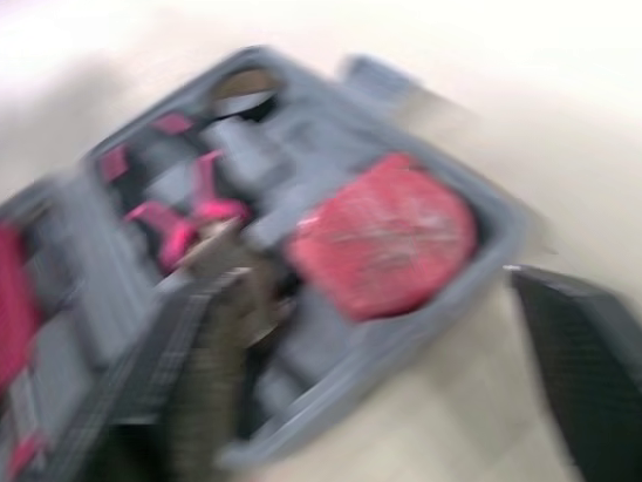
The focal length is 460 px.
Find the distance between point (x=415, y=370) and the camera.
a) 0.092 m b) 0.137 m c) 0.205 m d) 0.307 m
b) 0.137 m
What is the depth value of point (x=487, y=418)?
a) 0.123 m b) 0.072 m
a) 0.123 m
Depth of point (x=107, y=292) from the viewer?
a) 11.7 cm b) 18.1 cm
b) 18.1 cm
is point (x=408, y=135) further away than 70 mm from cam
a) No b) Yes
b) Yes
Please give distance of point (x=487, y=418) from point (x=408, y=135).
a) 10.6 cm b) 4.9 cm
a) 10.6 cm
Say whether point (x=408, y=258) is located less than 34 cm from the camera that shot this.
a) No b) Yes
b) Yes
